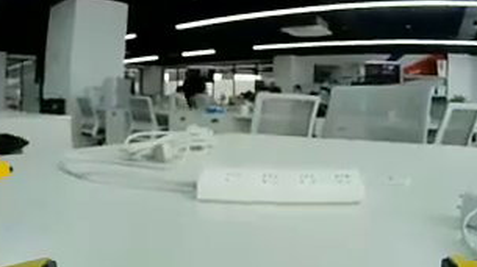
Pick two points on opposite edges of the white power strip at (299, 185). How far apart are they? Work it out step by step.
Actual size ~ 21.2 cm
Opposite edges: (196, 184), (365, 187)
Size in the image = sqrt((365 - 196)**2 + (187 - 184)**2) = 169 px
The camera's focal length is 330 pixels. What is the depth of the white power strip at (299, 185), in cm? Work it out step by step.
Depth = focal length * actual size / size in the image = 330 * 21.2 / 169 = 41.4 cm
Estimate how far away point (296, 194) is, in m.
0.391
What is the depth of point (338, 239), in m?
0.289
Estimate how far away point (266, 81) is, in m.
4.805
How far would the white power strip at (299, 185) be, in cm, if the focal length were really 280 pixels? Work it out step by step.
Depth = focal length * actual size / size in the image = 280 * 21.2 / 169 = 35.1 cm
